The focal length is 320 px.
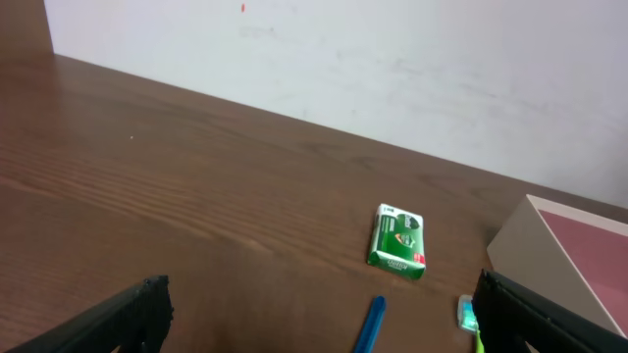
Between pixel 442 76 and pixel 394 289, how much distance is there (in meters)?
0.39

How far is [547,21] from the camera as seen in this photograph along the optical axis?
0.49 meters

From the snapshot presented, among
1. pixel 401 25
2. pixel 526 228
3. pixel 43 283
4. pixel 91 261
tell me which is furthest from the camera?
pixel 401 25

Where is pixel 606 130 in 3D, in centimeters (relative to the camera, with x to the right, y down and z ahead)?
(51.8, -8.3, 56.3)

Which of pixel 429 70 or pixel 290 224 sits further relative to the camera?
pixel 429 70

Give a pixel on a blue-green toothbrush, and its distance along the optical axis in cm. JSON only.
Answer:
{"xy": [466, 314], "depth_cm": 8.7}

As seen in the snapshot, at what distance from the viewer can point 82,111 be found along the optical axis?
46.2cm

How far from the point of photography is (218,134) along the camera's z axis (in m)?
0.50

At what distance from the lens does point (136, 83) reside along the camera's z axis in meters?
0.58

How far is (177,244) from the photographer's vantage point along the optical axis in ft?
1.00

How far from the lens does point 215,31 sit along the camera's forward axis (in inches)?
21.85

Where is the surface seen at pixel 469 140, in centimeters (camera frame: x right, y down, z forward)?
(29.0, -6.9, 60.2)

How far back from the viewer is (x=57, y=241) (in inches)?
10.86

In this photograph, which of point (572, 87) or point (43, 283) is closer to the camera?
point (43, 283)

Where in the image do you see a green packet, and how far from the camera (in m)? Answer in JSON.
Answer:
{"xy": [397, 240], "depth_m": 0.343}

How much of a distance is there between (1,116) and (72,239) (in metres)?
0.26

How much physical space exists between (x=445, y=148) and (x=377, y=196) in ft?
0.79

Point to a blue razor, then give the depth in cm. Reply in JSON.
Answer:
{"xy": [368, 328], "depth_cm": 27.1}

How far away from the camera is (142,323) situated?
0.08 metres

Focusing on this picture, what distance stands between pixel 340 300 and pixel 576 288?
0.19m
